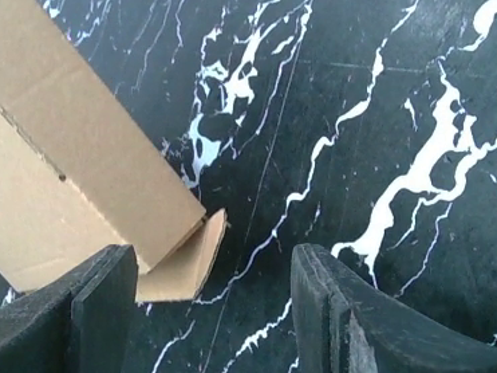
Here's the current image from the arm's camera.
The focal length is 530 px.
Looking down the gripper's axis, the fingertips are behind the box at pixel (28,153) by 4 cm.
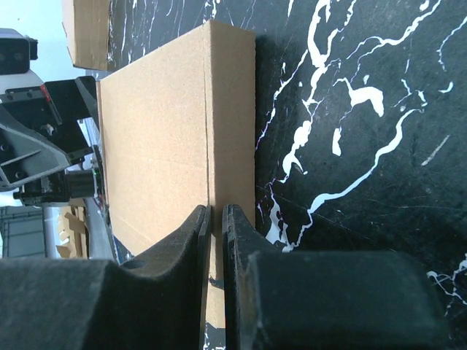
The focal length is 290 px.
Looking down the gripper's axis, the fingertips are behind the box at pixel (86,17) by 38 cm.
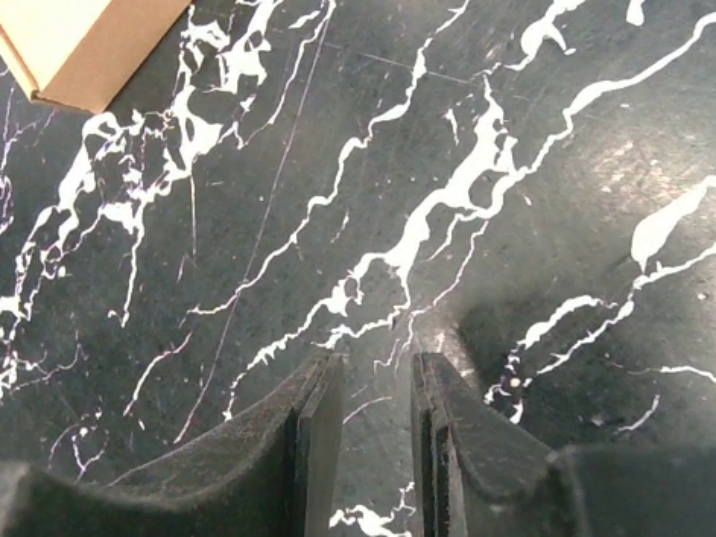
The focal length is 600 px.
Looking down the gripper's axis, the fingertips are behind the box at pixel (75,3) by 14 cm.
